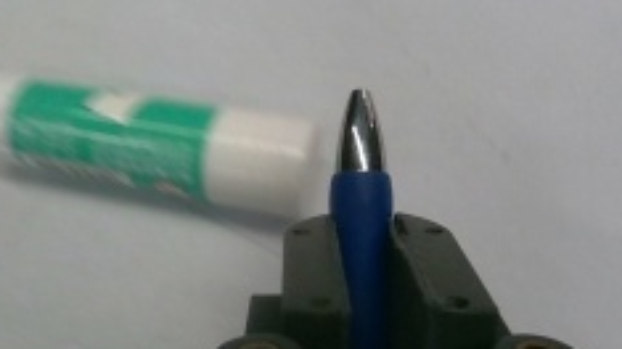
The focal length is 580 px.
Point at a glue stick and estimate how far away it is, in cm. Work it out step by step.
Position in the image: (133, 154)
Opposite edges: (127, 186), (142, 95)
Size in pixels = sqrt((142 - 127)**2 + (186 - 95)**2) = 92 px
True size ~ 2.5 cm
Depth = focal length * true size / size in pixels = 580 * 2.5 / 92 = 15.8 cm
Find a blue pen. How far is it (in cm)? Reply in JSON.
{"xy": [363, 220], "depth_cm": 10.1}
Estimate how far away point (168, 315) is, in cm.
16.0
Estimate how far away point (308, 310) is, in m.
0.076
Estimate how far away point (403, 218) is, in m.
0.108
